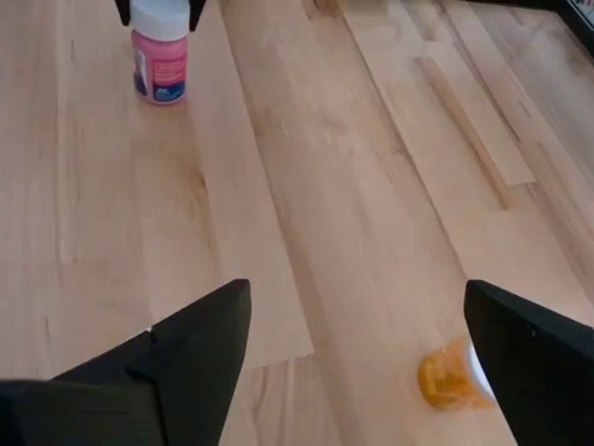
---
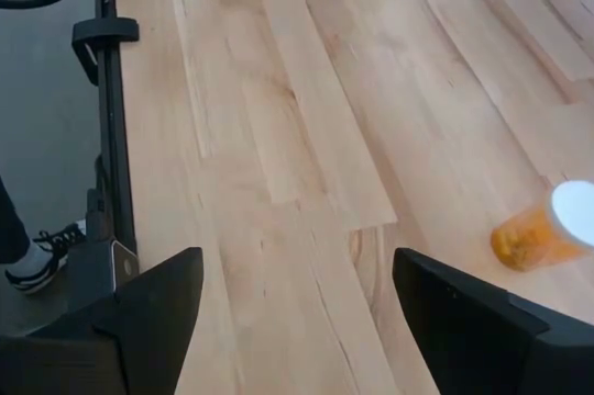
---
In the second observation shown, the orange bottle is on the right.
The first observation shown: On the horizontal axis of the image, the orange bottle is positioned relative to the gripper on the right.
